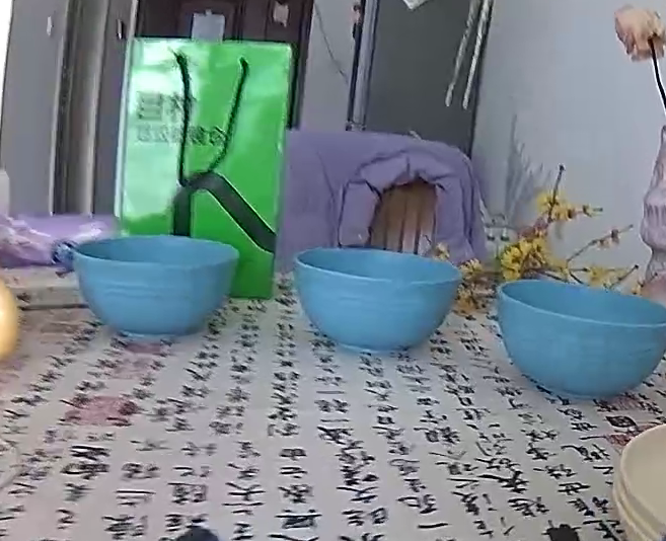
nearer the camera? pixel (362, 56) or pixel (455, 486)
Pixel (455, 486).
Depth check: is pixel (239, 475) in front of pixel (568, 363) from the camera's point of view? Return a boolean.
True
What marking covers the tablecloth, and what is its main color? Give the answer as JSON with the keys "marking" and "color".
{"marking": "handwriting-style characters", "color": "black"}
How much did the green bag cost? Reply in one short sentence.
I can't tell the bag's price from a photo.
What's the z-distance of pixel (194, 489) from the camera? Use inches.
~14.6 in.
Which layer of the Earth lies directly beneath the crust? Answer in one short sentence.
The mantle lies directly beneath the Earth's crust.
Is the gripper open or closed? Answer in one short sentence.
The gripper looks open, with its dark tips far apart at the bottom edge.
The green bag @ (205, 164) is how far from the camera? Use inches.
~30.6 in.
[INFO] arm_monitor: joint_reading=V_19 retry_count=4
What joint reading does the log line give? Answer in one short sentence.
The log line gives a joint reading of V_19.
